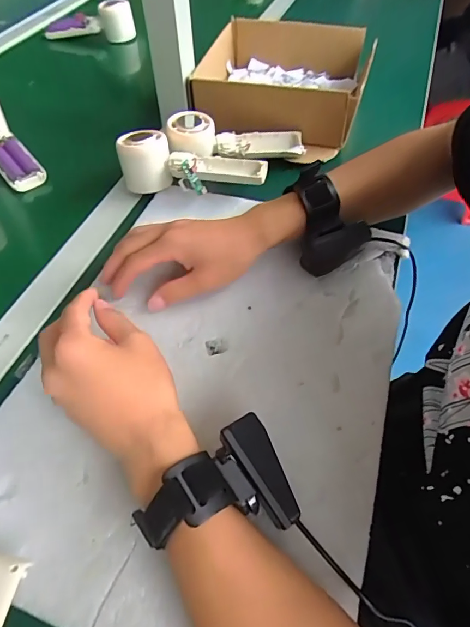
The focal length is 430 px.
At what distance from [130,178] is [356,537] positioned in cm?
41.0

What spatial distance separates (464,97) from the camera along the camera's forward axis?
1.282m

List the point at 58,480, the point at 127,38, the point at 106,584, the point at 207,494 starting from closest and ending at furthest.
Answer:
the point at 207,494 < the point at 106,584 < the point at 58,480 < the point at 127,38

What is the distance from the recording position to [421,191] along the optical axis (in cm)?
41.9

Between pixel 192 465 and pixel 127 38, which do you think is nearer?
pixel 192 465

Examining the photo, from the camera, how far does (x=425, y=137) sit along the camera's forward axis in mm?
406

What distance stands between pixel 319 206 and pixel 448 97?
3.883 ft

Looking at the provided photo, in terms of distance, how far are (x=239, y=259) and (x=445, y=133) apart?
0.753 ft

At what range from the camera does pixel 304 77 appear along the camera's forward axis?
64.7 cm

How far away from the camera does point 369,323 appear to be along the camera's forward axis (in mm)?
364

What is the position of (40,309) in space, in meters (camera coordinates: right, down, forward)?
(-0.186, -0.004, 0.406)

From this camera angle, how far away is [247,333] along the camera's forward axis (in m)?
0.375

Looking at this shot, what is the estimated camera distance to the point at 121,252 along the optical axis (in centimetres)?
38.6

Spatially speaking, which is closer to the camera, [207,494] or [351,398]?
[207,494]

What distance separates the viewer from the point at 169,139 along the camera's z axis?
482 mm

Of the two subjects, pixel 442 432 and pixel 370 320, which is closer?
pixel 442 432

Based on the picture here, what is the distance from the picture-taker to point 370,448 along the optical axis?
0.307m

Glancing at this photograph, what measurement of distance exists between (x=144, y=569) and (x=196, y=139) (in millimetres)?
422

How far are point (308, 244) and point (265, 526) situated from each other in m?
0.242

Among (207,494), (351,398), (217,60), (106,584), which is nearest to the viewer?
(207,494)

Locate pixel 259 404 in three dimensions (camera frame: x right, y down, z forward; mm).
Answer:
(19, 71, 333)

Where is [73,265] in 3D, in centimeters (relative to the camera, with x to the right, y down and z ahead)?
(-16.7, -4.9, 44.0)

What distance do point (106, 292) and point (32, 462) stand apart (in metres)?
0.163
